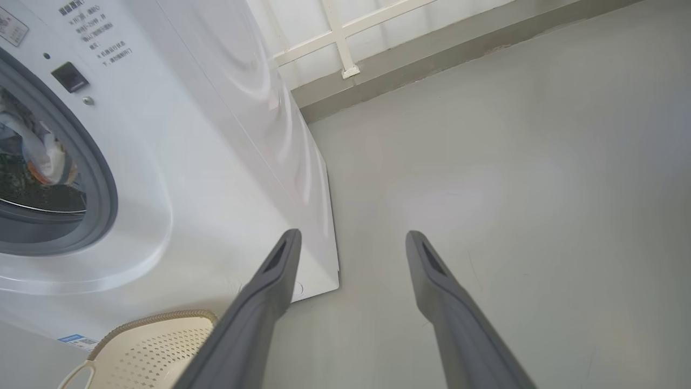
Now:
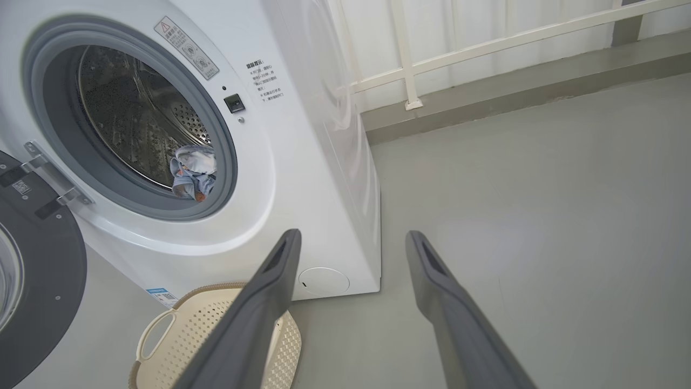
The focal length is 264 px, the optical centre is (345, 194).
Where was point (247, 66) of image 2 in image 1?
[61, 11]
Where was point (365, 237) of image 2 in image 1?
[310, 230]
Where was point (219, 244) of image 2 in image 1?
[126, 272]
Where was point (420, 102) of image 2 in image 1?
[356, 68]
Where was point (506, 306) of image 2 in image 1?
[476, 276]
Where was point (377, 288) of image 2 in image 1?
[335, 285]
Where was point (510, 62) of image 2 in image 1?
[444, 16]
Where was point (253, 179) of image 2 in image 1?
[138, 183]
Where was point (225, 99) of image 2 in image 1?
[54, 73]
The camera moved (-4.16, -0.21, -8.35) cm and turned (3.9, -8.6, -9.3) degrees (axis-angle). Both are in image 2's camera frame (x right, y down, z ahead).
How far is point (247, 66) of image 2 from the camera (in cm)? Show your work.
Match in image 1: (61, 11)
Lens distortion: too large to triangulate
Depth ≈ 29.2 cm
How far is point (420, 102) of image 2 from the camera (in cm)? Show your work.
Match in image 1: (356, 68)
Lens distortion: small
Corrected for the turn = (356, 68) rotated by (-3.9, 8.6, 9.3) degrees = (414, 93)
Parallax in y = 93 - 102 = -9 px, too small to triangulate
Depth ≈ 103.8 cm
